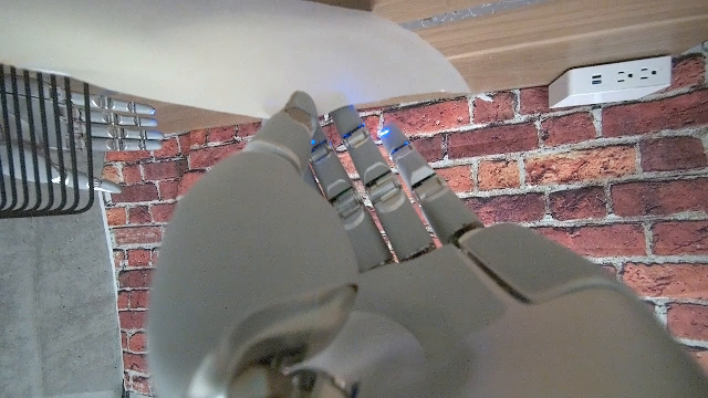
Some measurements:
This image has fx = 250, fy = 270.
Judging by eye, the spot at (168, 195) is eighty-two centimetres from the camera.
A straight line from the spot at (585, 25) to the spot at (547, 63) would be nine centimetres long.
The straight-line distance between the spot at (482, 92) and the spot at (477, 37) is twenty-two centimetres.
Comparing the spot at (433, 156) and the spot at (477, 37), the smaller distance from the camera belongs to the spot at (477, 37).
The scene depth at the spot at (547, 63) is forty-one centimetres.
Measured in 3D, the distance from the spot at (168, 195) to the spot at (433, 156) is eighty-four centimetres.
